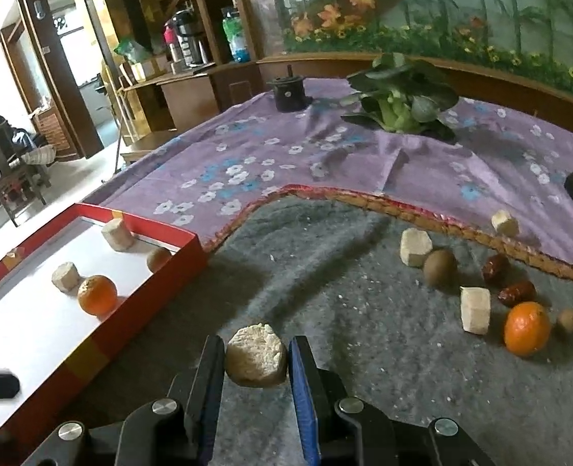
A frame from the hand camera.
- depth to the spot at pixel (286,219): 28 centimetres.
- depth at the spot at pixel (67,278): 24 centimetres.
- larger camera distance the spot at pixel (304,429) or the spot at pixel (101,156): The spot at pixel (101,156).
